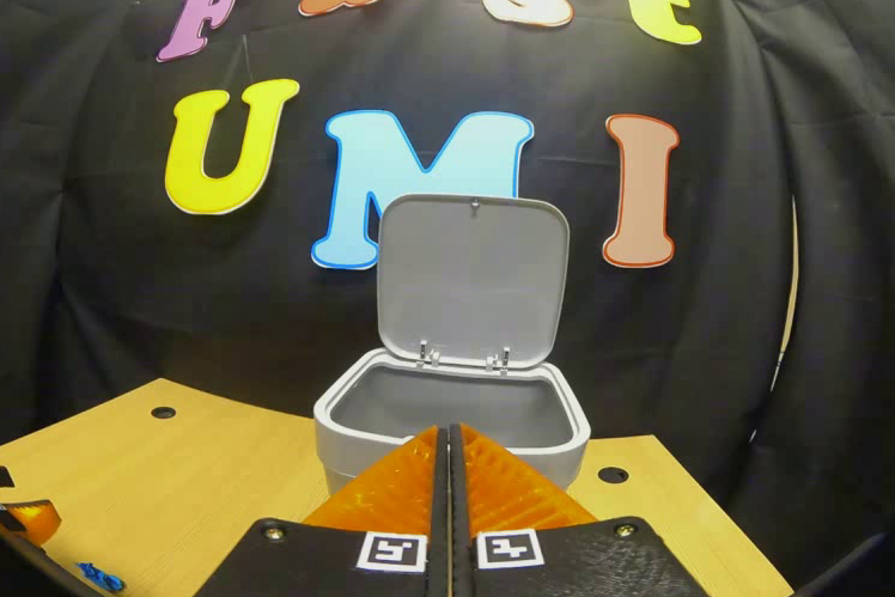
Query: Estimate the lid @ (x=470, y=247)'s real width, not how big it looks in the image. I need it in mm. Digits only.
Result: 187
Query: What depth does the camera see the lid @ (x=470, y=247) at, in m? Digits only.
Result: 0.366
